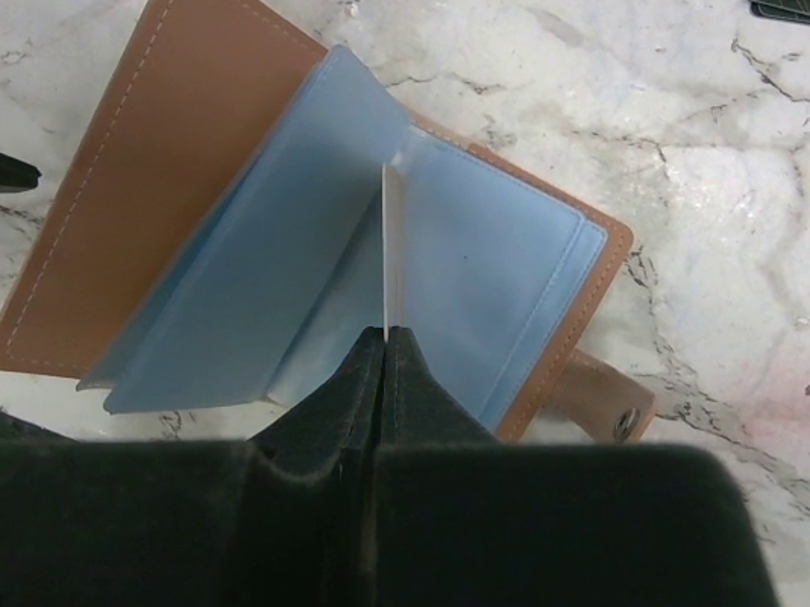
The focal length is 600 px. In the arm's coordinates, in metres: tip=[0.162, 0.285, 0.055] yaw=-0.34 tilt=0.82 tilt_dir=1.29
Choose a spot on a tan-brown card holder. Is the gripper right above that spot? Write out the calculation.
Tan-brown card holder: pixel (213, 66)
Going straight down, the gripper lands at: (403, 319)
Offset right in the image ≈ -0.037 m
Offset up in the image ≈ 0.066 m
Image right, in the arm's axes = (cos(yaw), sin(yaw)) = (cos(-0.34), sin(-0.34)) = (0.943, -0.333)
Image up, in the arm's axes = (-sin(yaw), cos(yaw)) = (0.333, 0.943)
Move = offset right × image right + offset up × image up = -0.037 × (0.943, -0.333) + 0.066 × (0.333, 0.943) = (-0.013, 0.075) m
Target = tip + move = (0.162, 0.285) + (-0.013, 0.075) = (0.149, 0.360) m
Length of the move = √((-0.013)² + 0.075²) = 0.076 m
Lined up (within 0.02 m)? 0.076 ≥ 0.02, so no
